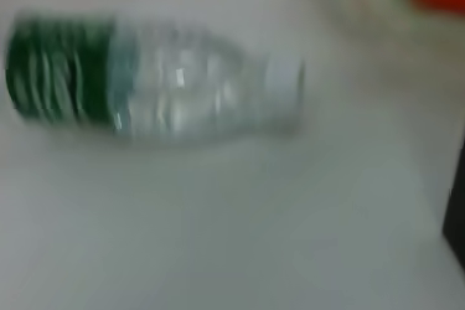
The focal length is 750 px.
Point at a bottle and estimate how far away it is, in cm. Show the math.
Location: (129, 75)
Edge pixels: (127, 141), (139, 18)
Span in pixels = √((139 - 127)² + (141 - 18)²) = 124 px
Physical span ≈ 7.1 cm
Depth = focal length · physical span / span in pixels = 750 · 7.1 / 124 = 42.9 cm
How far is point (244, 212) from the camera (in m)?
0.401
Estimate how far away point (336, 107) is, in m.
0.435
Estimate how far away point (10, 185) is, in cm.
42.6
